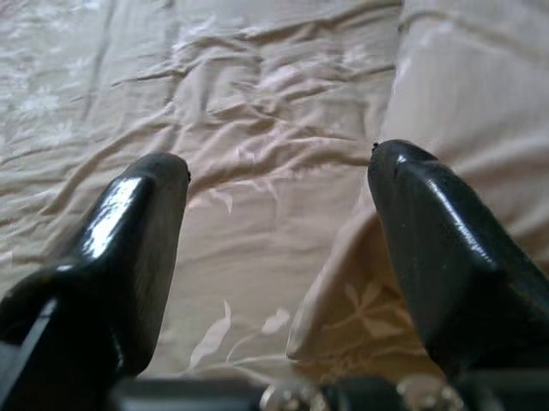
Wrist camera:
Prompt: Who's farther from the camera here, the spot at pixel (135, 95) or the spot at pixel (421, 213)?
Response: the spot at pixel (135, 95)

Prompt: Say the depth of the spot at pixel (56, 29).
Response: 70.7 cm

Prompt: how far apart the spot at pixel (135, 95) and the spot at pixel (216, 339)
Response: 42.3 cm

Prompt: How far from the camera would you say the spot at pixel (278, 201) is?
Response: 41.4 cm

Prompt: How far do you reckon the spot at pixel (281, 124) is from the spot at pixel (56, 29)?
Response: 57.1 cm

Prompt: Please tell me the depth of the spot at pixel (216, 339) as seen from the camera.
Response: 33.0 cm

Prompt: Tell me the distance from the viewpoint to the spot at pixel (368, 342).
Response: 30.5 cm

